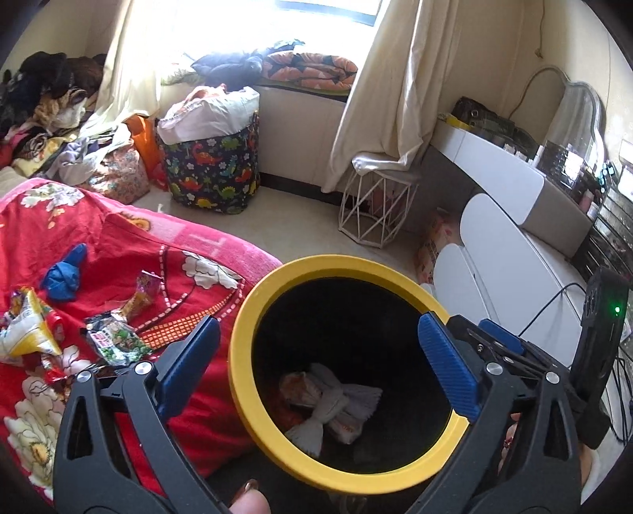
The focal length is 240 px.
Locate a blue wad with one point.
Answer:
[63,273]

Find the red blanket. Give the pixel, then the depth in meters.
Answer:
(119, 237), 0.238 meters

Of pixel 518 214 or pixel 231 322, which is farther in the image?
pixel 518 214

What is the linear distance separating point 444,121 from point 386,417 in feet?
4.096

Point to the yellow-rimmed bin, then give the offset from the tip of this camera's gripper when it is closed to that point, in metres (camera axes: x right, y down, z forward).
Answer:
(253,316), offset (-0.055, 0.023, 0.074)

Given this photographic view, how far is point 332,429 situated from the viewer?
1.070ft

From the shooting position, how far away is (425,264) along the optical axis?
1079mm

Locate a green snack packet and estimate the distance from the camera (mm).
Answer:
(117, 340), 152 mm

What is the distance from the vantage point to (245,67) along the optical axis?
100.7cm

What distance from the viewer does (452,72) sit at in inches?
34.73

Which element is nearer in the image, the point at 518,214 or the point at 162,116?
the point at 518,214

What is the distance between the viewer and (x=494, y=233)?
509 mm

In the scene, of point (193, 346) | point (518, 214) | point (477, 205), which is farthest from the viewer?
point (477, 205)

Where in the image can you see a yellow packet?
(28, 332)

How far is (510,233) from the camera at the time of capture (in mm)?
444

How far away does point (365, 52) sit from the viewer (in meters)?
0.853

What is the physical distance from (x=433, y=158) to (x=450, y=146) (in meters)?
0.347

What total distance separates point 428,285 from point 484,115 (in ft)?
2.893

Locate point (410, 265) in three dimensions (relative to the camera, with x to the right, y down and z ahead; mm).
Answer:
(502, 72, 1230)

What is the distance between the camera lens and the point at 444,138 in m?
0.916

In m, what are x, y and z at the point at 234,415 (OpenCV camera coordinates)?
(-0.078, 0.157, 0.184)

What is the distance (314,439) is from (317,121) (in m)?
1.367
